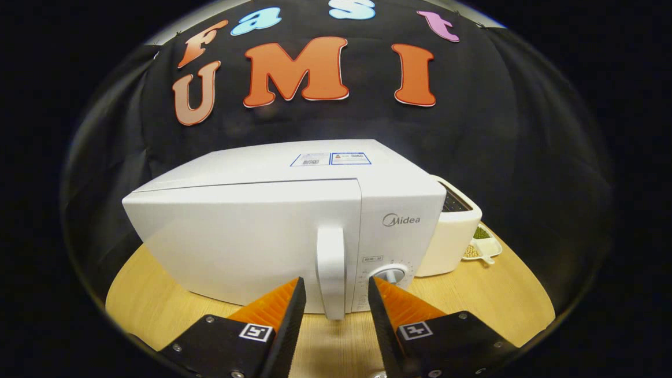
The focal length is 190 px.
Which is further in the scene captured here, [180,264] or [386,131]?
[386,131]

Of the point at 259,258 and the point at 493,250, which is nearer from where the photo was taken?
the point at 259,258

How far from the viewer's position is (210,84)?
482 mm

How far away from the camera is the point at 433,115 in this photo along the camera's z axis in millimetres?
542

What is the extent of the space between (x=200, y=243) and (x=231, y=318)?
0.401 ft

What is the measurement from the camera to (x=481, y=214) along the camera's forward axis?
0.232 m

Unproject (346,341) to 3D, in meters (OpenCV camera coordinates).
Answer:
(0.016, 0.243, 0.180)

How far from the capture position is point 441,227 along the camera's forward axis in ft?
0.767

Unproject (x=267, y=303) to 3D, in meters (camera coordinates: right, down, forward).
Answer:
(-0.044, 0.083, 0.094)

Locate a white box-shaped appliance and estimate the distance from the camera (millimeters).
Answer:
(450, 233), 238 millimeters

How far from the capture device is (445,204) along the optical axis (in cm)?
26.9

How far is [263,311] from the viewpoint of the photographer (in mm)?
83

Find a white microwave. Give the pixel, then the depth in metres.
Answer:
(260, 230), 0.145 metres

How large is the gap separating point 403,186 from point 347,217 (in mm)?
51

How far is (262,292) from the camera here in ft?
0.634

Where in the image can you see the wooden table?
(149,294)

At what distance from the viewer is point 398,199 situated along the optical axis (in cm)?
13.7

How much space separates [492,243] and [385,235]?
392 mm

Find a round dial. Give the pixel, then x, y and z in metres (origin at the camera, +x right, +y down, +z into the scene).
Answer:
(391, 274), at (0.057, 0.098, 0.167)

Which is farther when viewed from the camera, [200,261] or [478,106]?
[478,106]

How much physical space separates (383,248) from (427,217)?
0.051m
